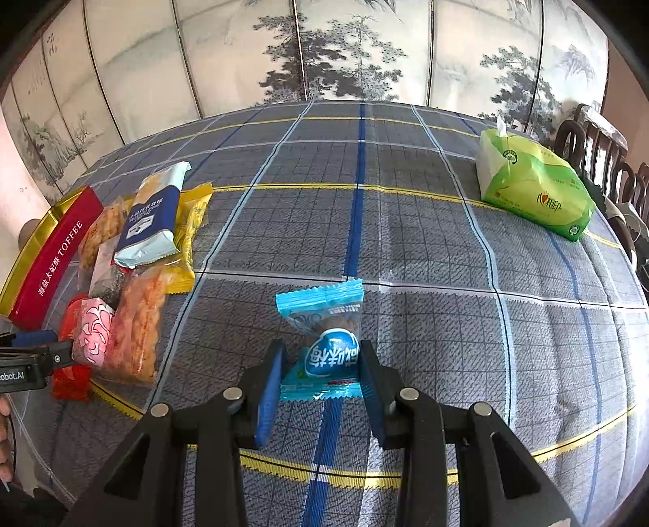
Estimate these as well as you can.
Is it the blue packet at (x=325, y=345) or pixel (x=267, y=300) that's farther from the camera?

Pixel (x=267, y=300).

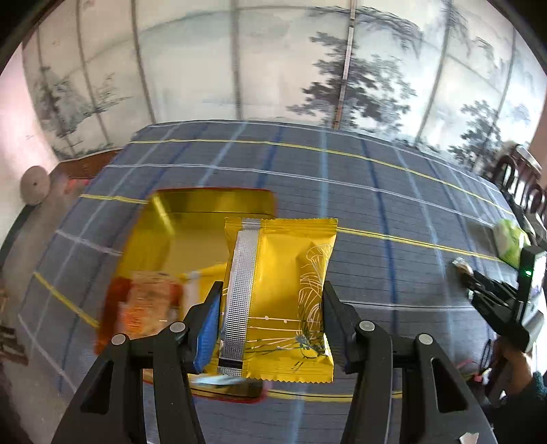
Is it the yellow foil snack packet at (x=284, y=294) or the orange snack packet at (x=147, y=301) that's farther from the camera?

The orange snack packet.

